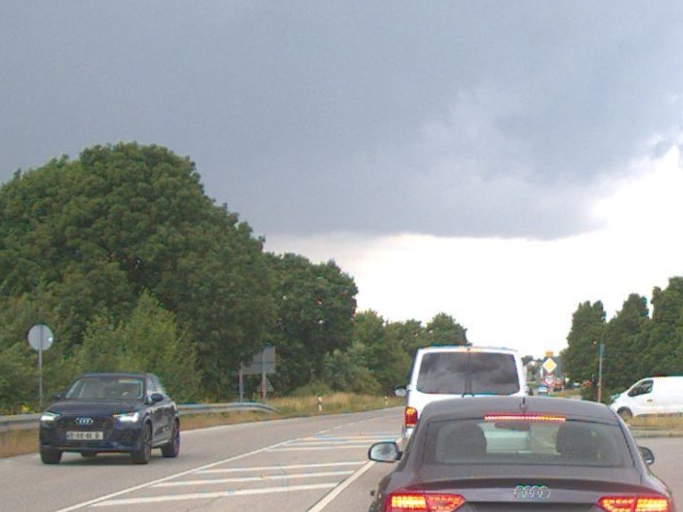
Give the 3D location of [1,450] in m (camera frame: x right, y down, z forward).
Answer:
(-6.56, 3.61, 30.93)

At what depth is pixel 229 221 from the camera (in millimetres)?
73866

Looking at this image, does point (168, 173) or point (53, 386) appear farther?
point (168, 173)

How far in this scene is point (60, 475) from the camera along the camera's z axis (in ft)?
82.3

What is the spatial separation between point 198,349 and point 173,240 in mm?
4788

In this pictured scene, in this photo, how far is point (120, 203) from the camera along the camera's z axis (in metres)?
72.9

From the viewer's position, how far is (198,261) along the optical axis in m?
71.0

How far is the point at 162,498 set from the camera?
20.0 m

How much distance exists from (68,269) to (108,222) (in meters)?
2.70

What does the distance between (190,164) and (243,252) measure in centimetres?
544

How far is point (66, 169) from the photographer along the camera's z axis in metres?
80.0

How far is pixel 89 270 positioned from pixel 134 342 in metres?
14.6

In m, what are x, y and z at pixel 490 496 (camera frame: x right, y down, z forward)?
(0.77, 1.19, 7.98)

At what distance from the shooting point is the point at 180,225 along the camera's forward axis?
73043 millimetres

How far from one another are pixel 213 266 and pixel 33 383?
3322 centimetres

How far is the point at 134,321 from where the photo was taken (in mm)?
59140

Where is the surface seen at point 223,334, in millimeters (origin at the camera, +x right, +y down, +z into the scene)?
(-5259, 3398, 70793)

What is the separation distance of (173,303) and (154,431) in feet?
147

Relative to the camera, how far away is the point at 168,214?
72.4 metres
